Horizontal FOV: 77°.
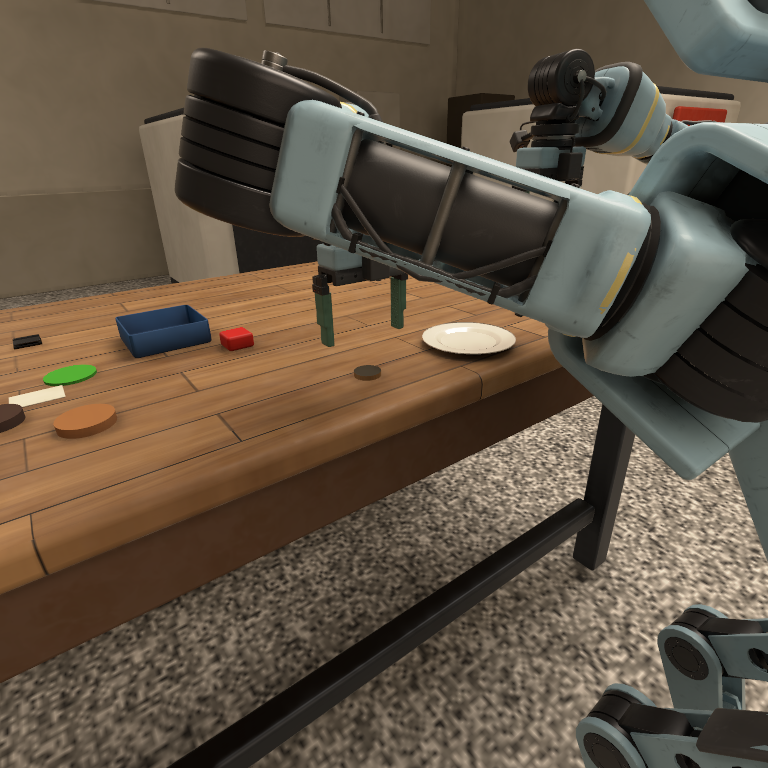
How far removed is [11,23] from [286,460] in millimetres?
5582

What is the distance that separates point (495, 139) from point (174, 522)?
4412 mm

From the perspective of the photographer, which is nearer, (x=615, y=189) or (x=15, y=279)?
(x=615, y=189)

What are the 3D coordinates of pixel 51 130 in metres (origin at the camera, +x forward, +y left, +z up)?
(4.464, 3.070, 2.341)

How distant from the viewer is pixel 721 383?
0.283 meters

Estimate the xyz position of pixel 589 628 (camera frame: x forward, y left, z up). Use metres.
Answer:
(1.308, -0.556, -0.662)

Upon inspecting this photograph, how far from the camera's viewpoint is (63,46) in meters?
4.320

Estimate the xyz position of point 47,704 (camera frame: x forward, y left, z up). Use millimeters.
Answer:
(1155, 804, -766)

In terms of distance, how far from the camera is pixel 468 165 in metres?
0.267

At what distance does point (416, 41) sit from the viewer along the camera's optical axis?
6.205m

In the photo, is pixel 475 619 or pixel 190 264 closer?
pixel 475 619

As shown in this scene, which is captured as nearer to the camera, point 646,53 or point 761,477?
point 761,477

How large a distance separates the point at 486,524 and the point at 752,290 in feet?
5.035

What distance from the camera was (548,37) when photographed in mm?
5602

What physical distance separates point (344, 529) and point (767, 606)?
49.64 inches

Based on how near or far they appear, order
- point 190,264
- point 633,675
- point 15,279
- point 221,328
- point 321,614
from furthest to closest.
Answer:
point 15,279
point 190,264
point 321,614
point 633,675
point 221,328

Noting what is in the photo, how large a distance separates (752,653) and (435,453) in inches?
21.03

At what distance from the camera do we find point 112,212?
4891 mm

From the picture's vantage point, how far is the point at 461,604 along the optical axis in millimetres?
1119

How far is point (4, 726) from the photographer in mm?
1112

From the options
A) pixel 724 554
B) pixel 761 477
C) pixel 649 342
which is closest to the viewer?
pixel 649 342

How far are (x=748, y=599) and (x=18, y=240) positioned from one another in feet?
19.039

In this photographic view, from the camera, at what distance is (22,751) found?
3.492ft
